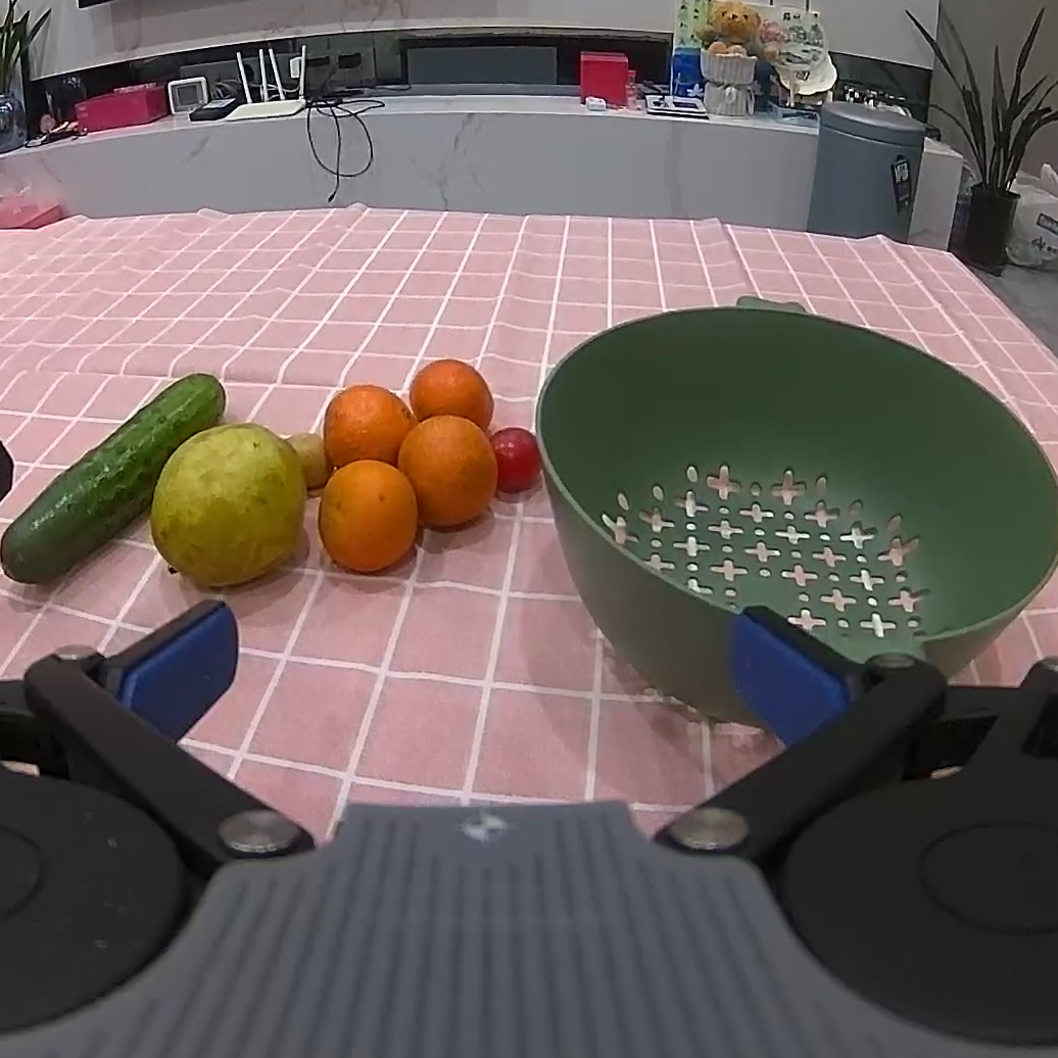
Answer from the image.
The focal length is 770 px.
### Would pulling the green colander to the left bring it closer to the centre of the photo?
Yes

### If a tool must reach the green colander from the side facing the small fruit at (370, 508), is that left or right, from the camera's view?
Left

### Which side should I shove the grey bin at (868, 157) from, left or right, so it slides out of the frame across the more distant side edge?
Right

